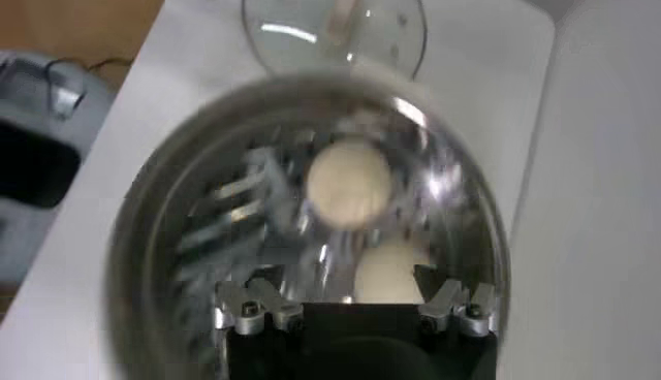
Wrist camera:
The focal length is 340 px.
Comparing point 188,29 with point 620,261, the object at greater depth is point 188,29.
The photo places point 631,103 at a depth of 42.0cm.
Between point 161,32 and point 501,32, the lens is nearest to point 161,32.
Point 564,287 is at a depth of 42.1cm.
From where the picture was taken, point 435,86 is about 55.1cm away.
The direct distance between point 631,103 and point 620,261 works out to 20.3cm.
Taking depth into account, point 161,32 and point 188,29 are 3.6cm apart.
